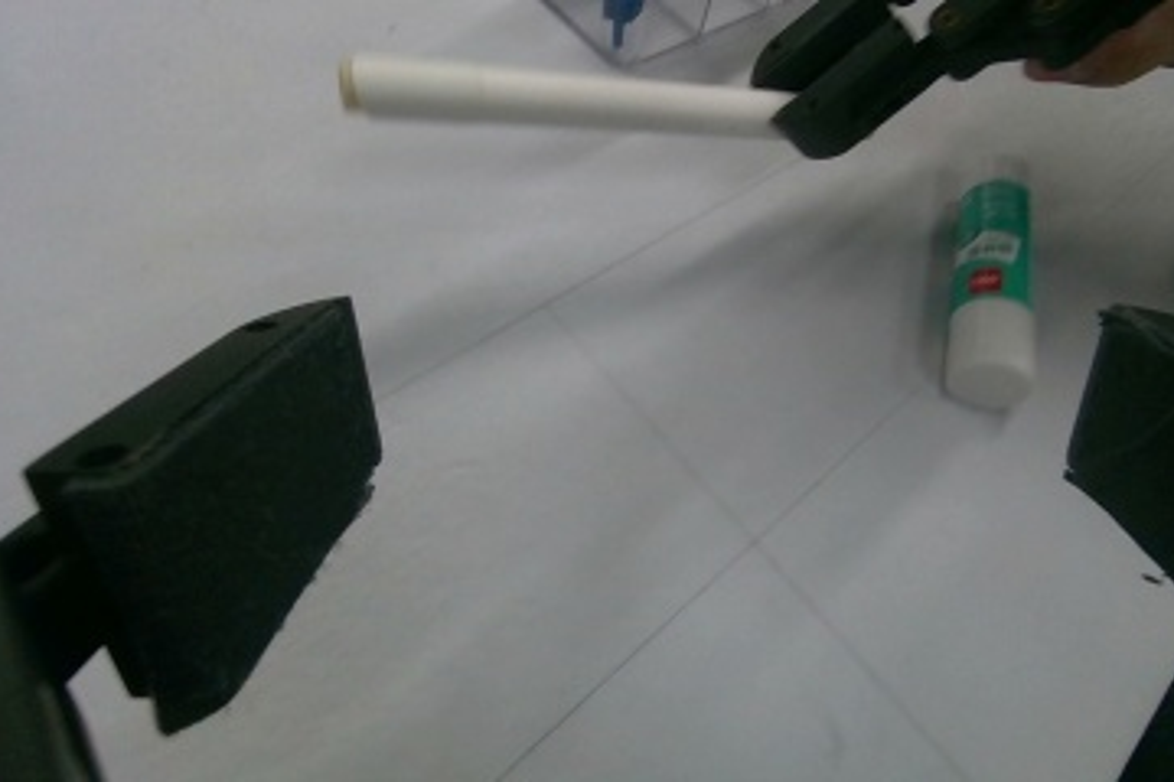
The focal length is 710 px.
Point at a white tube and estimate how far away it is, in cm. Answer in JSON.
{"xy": [389, 86], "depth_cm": 15.6}
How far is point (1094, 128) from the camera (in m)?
0.322
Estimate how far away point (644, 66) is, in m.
0.272
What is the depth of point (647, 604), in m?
0.178
